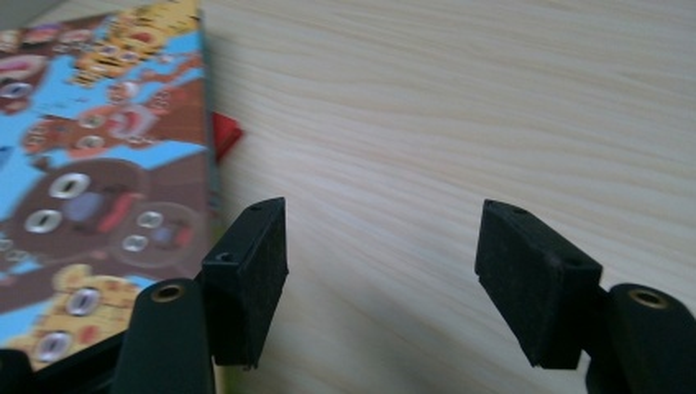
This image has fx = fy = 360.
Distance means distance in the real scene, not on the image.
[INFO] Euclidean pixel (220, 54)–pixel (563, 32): 21 cm
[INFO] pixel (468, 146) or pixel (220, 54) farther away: pixel (220, 54)
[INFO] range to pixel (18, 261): 12 cm
